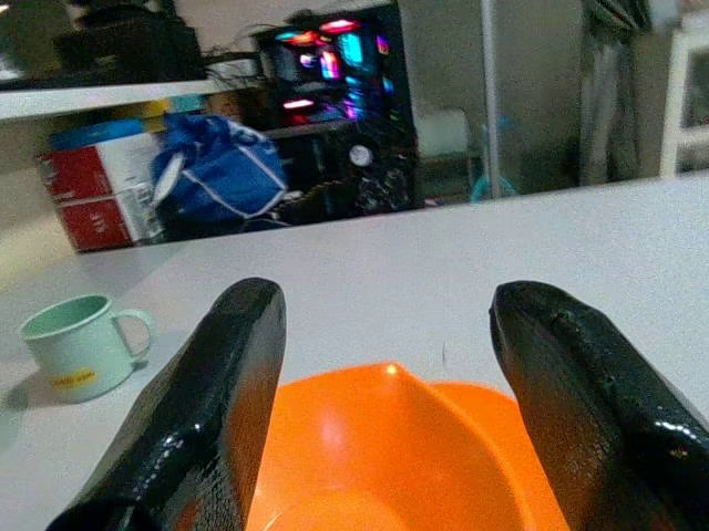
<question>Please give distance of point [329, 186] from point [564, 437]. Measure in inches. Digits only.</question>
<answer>40.9</answer>
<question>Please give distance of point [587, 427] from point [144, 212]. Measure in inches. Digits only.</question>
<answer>38.6</answer>
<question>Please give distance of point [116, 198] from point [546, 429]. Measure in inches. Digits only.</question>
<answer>38.0</answer>
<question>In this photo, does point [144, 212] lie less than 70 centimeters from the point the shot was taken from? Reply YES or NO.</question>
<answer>NO</answer>
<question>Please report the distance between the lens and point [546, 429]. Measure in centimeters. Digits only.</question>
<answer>7.9</answer>
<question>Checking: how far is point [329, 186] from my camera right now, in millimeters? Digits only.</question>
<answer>1084</answer>
